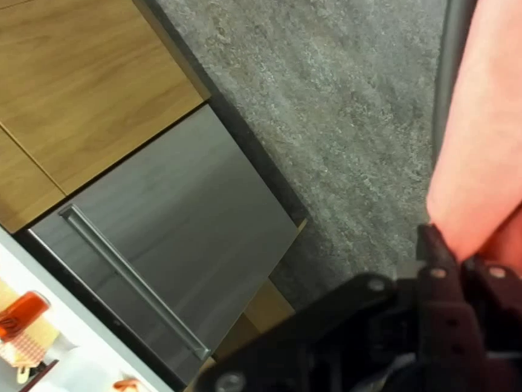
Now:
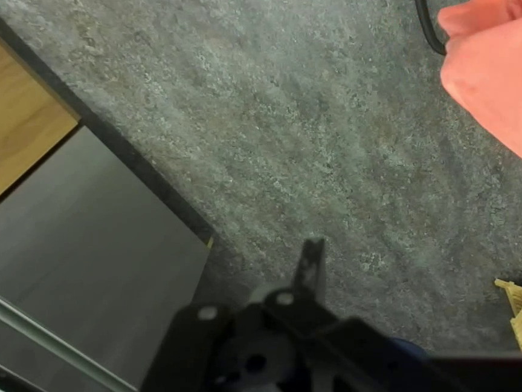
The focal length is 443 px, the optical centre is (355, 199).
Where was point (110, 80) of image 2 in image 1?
[234, 66]
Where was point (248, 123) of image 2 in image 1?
[344, 119]
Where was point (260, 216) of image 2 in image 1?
[350, 209]
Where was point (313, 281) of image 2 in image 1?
on the gripper
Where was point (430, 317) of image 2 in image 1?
hidden
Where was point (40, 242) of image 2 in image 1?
[146, 200]
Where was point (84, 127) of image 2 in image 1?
[207, 105]
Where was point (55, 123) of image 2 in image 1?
[183, 100]
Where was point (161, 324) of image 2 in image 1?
[234, 289]
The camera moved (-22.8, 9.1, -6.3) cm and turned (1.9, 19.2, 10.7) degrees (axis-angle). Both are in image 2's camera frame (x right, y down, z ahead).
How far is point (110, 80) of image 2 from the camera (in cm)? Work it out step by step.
In image 1: (234, 66)
Lens distortion: small
With the camera's turn undone = (234, 66) rotated by (-1.9, -19.2, -10.7) degrees = (27, 104)
Disparity in x = 27 − 110 = -83 px
Pixels from centre = 27 − 355 = -328 px
Depth = (focal length × move right − pixels from centre × move ahead) / disparity = (443 × (-22.8) − (-328) × (-6.3)) / (-83) = (-10100.4 − 2066.4) / (-83) = -12166.8 / (-83) = 146.6 cm
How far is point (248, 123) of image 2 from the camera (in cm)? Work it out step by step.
In image 1: (344, 119)
Lens distortion: small
With the camera's turn undone = (344, 119) rotated by (-1.9, -19.2, -10.7) degrees = (175, 147)
Disparity in x = 175 − 248 = -73 px
Pixels from centre = 175 − 355 = -180 px
Depth = (focal length × move right − pixels from centre × move ahead) / disparity = (443 × (-22.8) − (-180) × (-6.3)) / (-73) = (-10100.4 − 1134) / (-73) = -11234.4 / (-73) = 153.9 cm
